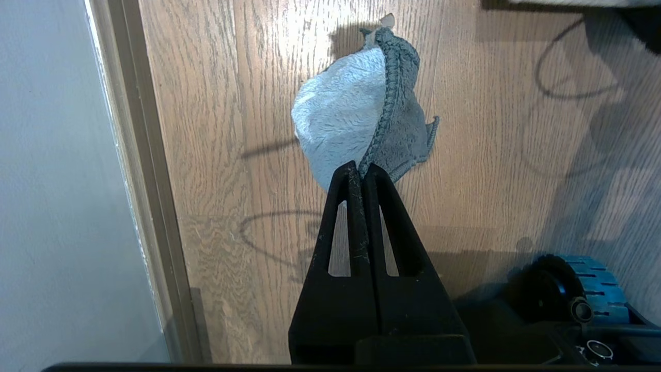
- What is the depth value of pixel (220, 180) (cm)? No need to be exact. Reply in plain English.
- Looking through the camera, pixel (220, 180) is about 53 centimeters away.
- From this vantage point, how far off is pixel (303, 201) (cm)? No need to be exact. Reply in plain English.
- The camera sees pixel (303, 201) at a depth of 53 centimeters.
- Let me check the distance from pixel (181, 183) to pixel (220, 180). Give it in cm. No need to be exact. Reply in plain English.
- Measured point to point, pixel (181, 183) and pixel (220, 180) are 7 centimeters apart.
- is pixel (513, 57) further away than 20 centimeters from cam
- yes
